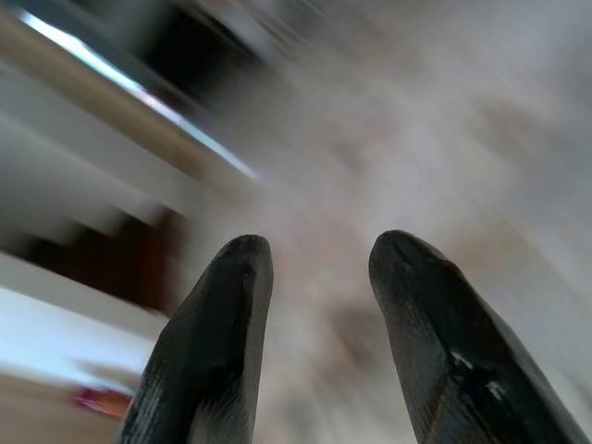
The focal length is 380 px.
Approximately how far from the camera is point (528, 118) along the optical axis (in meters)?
0.911

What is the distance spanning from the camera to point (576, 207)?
2.550 feet

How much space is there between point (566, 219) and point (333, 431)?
27.26 inches

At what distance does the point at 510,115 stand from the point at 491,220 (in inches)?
11.75

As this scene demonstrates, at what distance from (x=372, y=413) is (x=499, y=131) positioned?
29.42 inches

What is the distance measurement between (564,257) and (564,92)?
0.401 meters

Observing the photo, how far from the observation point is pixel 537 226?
2.639 feet

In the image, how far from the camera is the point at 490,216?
2.848 ft

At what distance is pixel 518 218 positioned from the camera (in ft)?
2.725

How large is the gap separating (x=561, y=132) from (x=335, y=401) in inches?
32.08

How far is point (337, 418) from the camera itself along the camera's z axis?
0.886 metres

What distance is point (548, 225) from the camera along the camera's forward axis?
79.5 centimetres

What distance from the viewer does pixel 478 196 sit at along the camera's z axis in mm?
908

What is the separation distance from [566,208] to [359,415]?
63.3cm

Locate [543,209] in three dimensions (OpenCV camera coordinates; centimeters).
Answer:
(52.3, -3.4, 80.9)

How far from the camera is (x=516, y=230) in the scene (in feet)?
2.706

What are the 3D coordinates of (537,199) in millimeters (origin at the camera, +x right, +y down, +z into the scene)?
(520, -57, 822)

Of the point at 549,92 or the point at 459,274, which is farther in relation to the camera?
the point at 549,92

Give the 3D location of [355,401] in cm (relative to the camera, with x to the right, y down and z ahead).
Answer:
(12.7, 40.9, 87.2)
